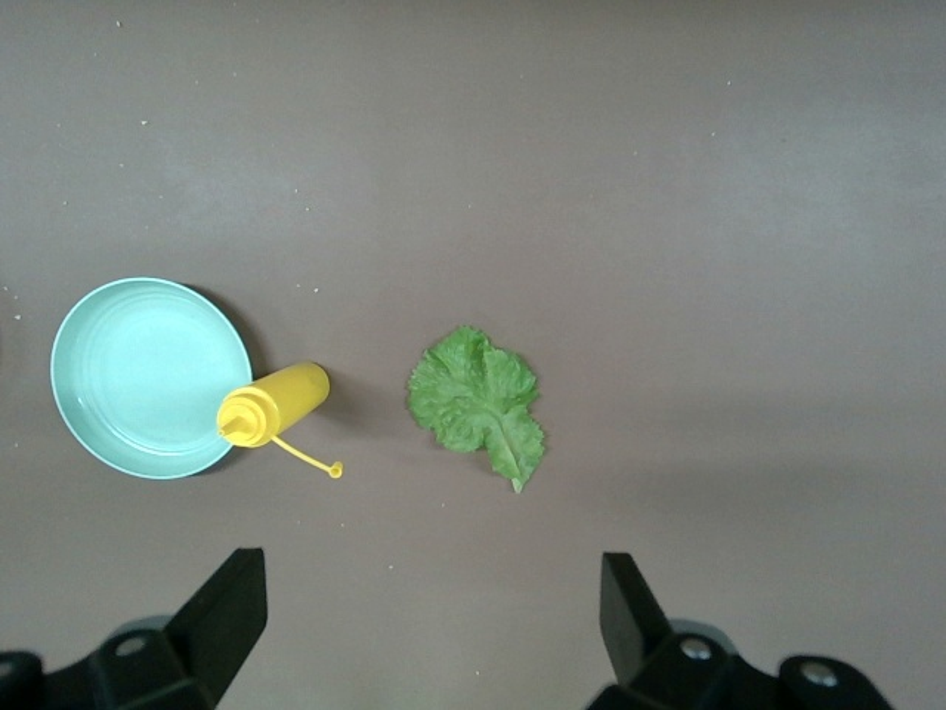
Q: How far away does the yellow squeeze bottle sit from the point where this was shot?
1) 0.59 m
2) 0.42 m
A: 2
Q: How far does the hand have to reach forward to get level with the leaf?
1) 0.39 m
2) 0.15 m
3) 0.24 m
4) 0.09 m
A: 1
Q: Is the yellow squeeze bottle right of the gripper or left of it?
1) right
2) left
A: 2
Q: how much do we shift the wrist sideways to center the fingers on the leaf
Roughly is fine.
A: 0.01 m right.
